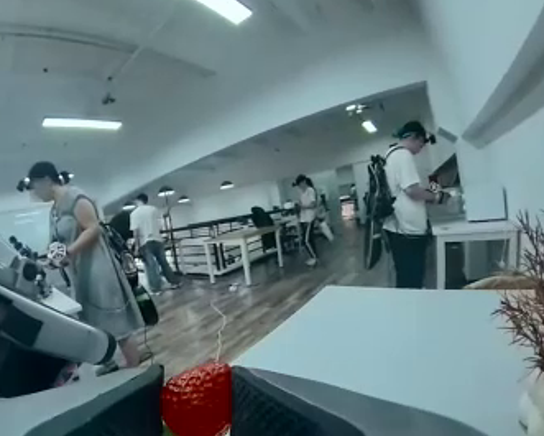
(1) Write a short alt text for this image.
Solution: A gripper holds a red, bumpy object in a bright workspace with people standing around.
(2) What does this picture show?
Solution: It shows a gripper holding a red, strawberry-like object near a white table, with several people standing at work in a large room behind it.
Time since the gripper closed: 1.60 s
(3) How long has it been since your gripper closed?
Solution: 1.60 seconds
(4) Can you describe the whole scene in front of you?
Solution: Your gripper is holding a red object that looks like a strawberry, with a white tabletop just beyond it and a dry, twiggy plant at the right edge. Farther back, several people stand around a large room with a wood-look floor, white tables and ceiling lights. Some of them wear headgear and backpacks.
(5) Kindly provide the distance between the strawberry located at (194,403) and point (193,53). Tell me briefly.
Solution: Around 3.97 m.
